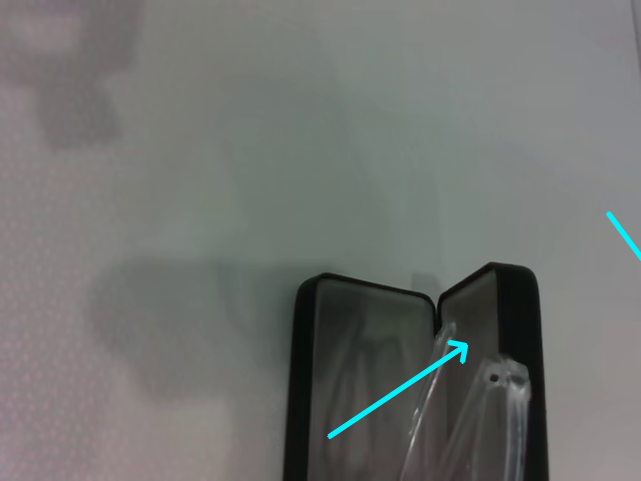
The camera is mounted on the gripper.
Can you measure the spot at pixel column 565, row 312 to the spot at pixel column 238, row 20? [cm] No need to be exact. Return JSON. {"result_cm": 22}
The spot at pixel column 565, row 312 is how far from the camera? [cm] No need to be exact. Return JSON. {"result_cm": 33}
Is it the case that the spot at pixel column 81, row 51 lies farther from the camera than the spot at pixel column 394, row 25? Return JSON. {"result": false}
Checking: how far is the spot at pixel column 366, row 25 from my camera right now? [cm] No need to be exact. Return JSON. {"result_cm": 30}
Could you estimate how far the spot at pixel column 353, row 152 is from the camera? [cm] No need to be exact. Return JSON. {"result_cm": 28}
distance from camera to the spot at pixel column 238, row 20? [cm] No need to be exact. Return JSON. {"result_cm": 26}
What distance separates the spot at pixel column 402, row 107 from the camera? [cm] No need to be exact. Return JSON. {"result_cm": 30}
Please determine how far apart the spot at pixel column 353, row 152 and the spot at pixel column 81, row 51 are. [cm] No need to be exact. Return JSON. {"result_cm": 12}
